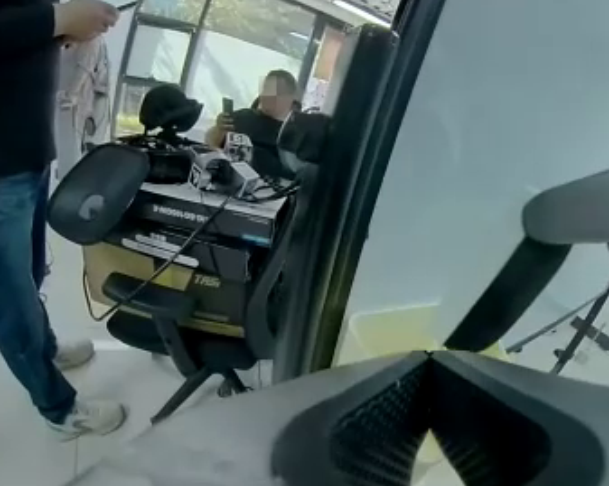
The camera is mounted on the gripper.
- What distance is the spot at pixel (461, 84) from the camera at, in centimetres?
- About 12.6 centimetres
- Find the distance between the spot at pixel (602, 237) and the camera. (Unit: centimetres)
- About 6.2 centimetres
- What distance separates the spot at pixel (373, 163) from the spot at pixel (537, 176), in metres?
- About 0.185 metres
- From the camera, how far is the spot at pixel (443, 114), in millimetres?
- About 135 millimetres
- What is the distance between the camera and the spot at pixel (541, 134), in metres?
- About 0.159 metres
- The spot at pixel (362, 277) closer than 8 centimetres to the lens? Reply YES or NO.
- NO
